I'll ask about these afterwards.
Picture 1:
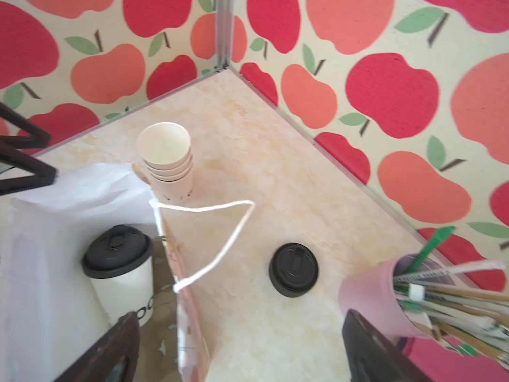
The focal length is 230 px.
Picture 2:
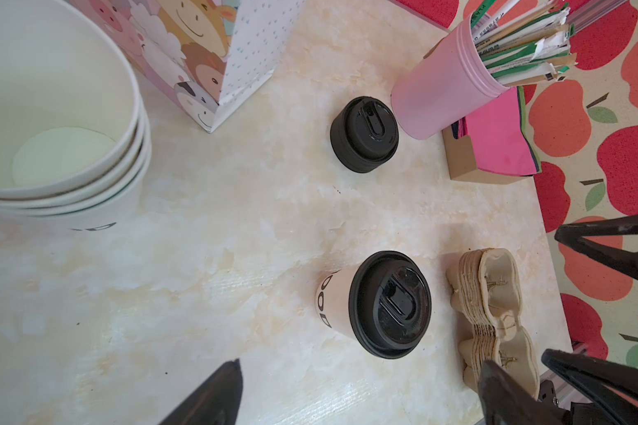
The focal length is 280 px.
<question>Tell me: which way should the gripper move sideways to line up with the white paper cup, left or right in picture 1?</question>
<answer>left</answer>
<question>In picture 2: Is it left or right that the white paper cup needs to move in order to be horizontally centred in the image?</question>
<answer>right</answer>
